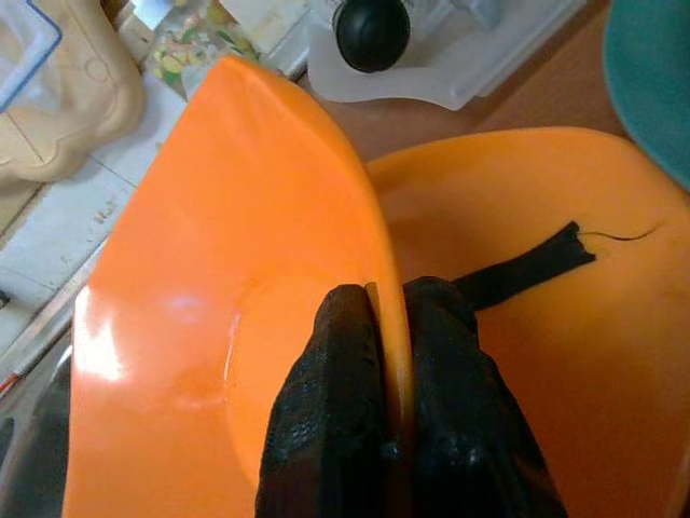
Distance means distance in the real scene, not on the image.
Estimate the distance that separates the spot at column 592, row 246 and the spot at column 406, row 313.
=> 8.3 centimetres
Estimate the distance that separates the spot at column 204, row 495 and the spot at column 375, row 342.
=> 14.7 centimetres
Estimate the distance that separates the spot at column 52, row 160 and the spot at column 571, row 206.
=> 51.9 centimetres
